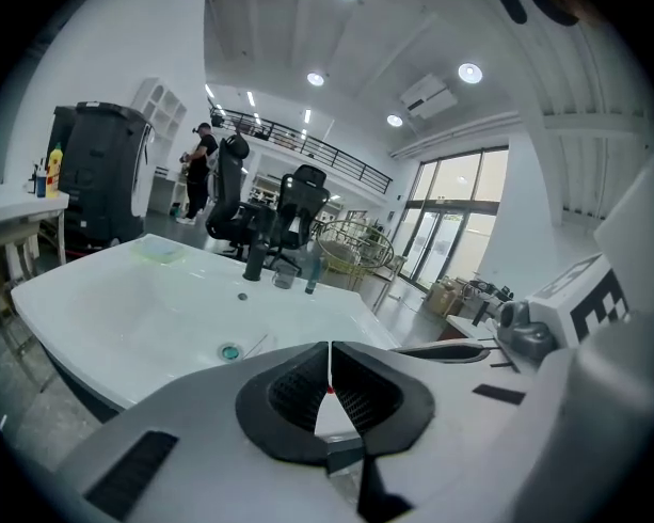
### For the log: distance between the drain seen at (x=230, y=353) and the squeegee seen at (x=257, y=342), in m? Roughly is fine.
About 0.07m.

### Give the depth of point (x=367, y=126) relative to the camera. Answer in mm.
About 4646mm.

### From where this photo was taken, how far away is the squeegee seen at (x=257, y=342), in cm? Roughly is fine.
About 35cm.

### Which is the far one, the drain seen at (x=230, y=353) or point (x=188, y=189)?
Point (x=188, y=189).

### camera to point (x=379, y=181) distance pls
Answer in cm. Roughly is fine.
About 545cm.

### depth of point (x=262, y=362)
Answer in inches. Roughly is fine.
About 3in.

